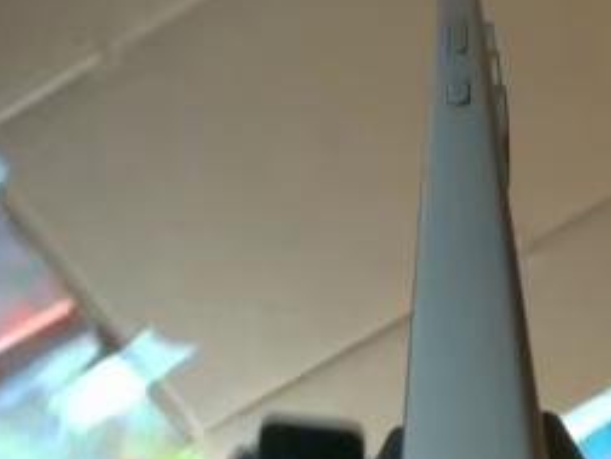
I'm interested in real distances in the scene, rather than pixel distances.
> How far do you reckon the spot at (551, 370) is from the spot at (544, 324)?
5.7cm.
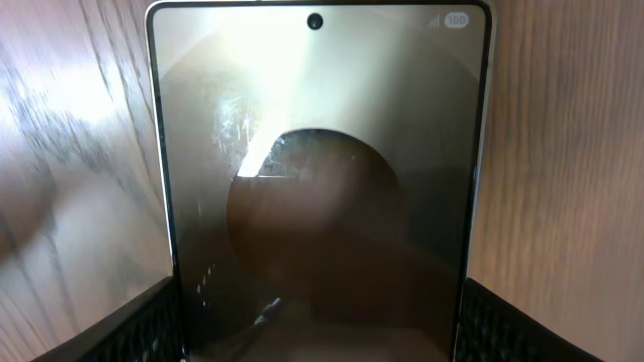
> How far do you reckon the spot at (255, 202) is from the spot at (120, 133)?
13.3cm.
